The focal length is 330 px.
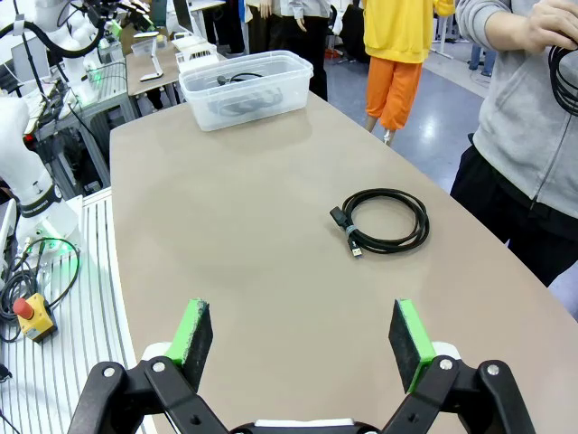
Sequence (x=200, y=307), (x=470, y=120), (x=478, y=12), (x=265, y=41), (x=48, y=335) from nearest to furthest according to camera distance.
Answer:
1. (x=200, y=307)
2. (x=478, y=12)
3. (x=48, y=335)
4. (x=265, y=41)
5. (x=470, y=120)

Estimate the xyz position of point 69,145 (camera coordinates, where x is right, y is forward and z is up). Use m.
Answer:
(-1.650, 1.968, 0.611)

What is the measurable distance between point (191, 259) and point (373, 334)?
0.982 feet

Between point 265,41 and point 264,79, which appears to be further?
point 265,41

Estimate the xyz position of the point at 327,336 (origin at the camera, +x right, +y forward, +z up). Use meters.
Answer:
(0.046, 0.403, -0.141)

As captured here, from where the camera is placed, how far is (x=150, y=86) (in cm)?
151.7

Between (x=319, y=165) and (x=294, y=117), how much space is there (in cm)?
22.4

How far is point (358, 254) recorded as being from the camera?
0.483 metres

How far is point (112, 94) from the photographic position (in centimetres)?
153.6

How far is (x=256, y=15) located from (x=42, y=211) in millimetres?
1787

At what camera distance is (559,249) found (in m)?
0.545

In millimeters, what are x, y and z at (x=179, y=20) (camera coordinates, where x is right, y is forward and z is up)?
(-839, 1989, 1546)

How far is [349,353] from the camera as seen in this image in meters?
0.384

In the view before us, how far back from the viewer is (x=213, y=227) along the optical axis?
1.806ft

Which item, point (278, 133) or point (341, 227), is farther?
point (278, 133)

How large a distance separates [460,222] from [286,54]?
0.679 m

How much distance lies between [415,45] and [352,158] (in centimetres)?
119.4

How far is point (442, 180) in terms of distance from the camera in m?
1.999

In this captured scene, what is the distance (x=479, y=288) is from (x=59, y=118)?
196.4cm

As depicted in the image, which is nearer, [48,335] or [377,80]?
[48,335]

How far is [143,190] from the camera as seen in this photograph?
25.02 inches

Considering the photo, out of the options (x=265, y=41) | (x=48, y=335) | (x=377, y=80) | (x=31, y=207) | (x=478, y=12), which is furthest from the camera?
(x=265, y=41)

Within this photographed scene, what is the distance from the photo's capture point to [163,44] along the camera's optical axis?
82.42 inches
